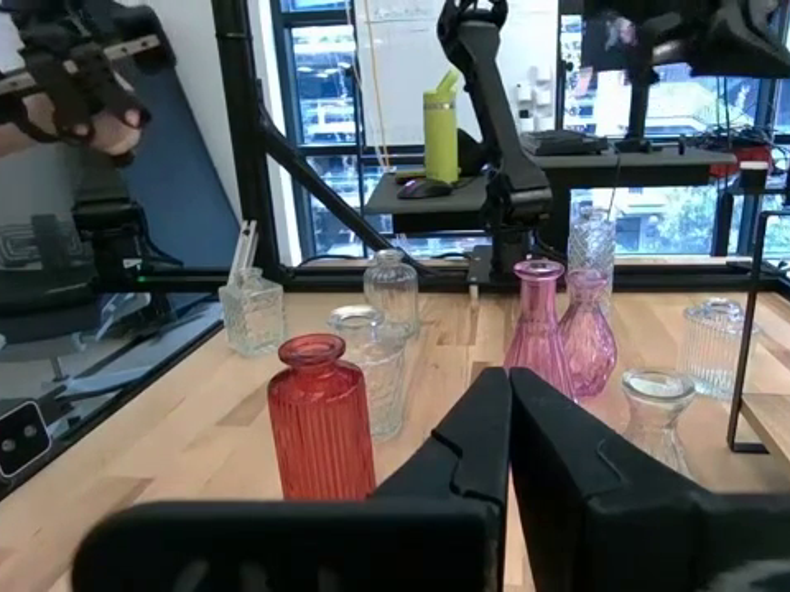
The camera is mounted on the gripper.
Which has fewer pixel columns between it and the image's left edge: the red vase @ (315, 393) or the ribbed pink vase @ (535, 352)?
A) the ribbed pink vase B) the red vase
B)

In the picture, if the red vase @ (315, 393) slid a little to the right, would the sideways gap between the red vase @ (315, 393) and the ribbed pink vase @ (535, 352) widen?
A) yes B) no
B)

